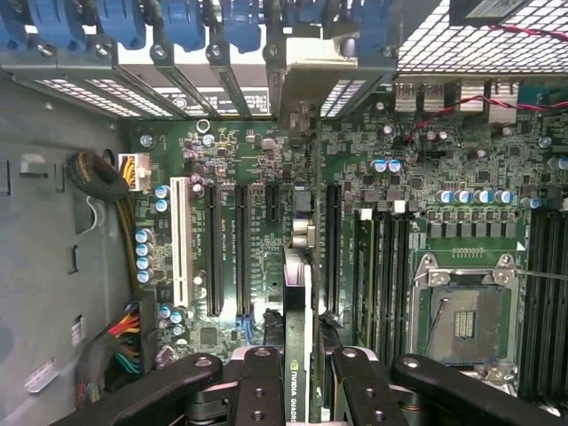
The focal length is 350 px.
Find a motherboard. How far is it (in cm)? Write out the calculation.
Pixel: (409, 219)
Opposite edges: (136, 222), (530, 245)
Size in the image = √((530 - 136)² + (245 - 222)²) = 395 px
Real size ≈ 27.5 cm
Depth = focal length · real size / size in the image = 350 · 27.5 / 395 = 24.4 cm
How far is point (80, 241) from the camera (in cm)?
19.0
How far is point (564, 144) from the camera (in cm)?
23.8
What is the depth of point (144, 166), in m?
0.225
